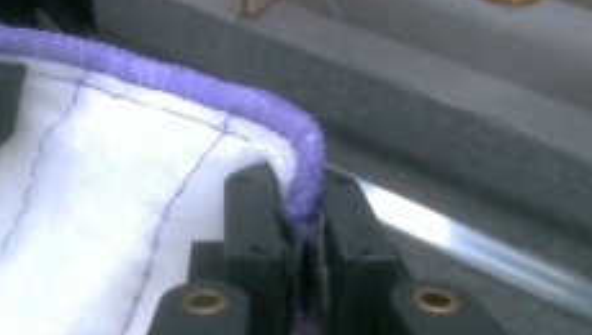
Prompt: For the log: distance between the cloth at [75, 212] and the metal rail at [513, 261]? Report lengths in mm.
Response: Approximately 1214 mm.

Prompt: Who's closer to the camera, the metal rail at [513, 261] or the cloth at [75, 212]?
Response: That's the cloth.

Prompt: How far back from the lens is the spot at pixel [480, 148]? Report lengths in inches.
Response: Looks like 56.3 in.

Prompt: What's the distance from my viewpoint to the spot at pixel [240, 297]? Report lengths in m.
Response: It's 0.070 m away.

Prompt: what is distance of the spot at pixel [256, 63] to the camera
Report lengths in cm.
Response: The depth is 156.4 cm.

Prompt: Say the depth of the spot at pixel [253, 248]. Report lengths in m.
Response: Roughly 0.078 m.

